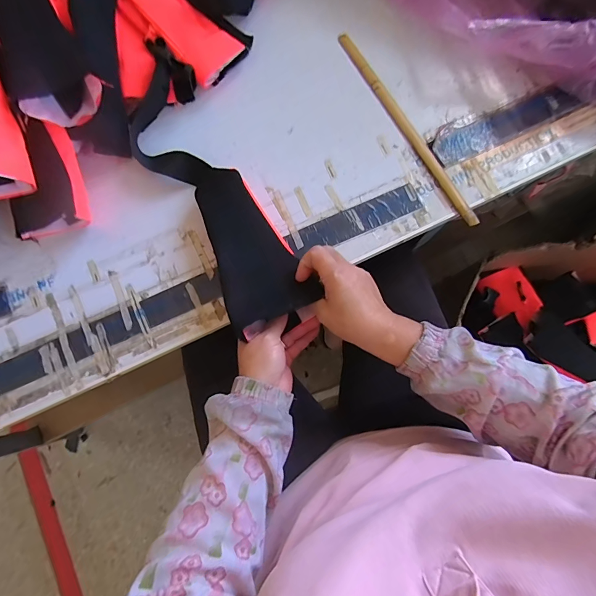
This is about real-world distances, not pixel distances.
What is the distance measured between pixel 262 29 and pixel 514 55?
1.184 feet

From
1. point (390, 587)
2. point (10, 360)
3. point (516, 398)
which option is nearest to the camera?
point (390, 587)

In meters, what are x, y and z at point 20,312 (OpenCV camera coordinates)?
(-0.354, 0.019, 0.458)

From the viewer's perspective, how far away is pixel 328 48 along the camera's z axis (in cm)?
52.9

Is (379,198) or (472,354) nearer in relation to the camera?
(472,354)

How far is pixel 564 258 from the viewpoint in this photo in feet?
2.552

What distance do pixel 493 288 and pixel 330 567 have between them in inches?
29.65

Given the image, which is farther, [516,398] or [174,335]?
[174,335]

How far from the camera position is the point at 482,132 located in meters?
0.497

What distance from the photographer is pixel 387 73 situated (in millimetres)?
517

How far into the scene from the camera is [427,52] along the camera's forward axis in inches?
20.40

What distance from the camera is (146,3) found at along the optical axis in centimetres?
46.6

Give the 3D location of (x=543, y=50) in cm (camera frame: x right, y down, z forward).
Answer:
(31.6, -32.0, 46.3)

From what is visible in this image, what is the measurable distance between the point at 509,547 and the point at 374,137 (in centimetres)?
47.3

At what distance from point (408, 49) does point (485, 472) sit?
550 millimetres

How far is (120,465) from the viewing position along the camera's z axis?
1099 mm

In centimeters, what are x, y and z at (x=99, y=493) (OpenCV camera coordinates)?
(-60.5, 59.5, 109.1)

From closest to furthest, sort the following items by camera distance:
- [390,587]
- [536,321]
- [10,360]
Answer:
[390,587] → [10,360] → [536,321]

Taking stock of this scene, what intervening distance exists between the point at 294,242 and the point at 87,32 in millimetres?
366

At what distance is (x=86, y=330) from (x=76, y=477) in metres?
0.918

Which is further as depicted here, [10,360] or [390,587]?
[10,360]

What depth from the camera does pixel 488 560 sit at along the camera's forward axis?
0.218 m

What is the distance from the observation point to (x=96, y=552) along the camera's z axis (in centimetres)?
104.7
